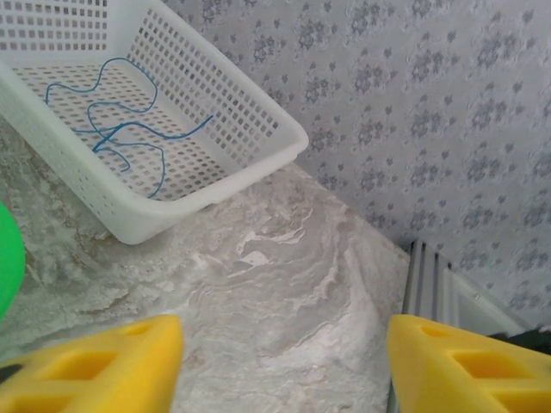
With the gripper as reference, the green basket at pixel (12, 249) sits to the left.
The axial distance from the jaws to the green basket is eight centimetres.
